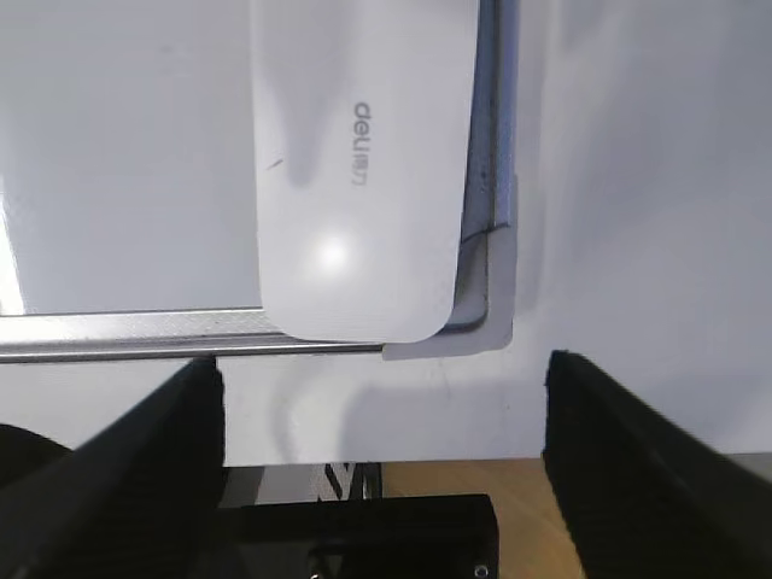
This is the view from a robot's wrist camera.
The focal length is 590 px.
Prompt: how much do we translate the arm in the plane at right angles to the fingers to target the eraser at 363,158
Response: 0.4 centimetres to the left and 3.1 centimetres up in the end effector's frame.

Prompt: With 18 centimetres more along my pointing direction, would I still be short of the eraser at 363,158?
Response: No.

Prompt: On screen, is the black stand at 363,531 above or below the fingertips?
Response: In the photo, the black stand at 363,531 is below the fingertips.

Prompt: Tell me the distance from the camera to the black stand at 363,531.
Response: Depth: 27.3 centimetres.

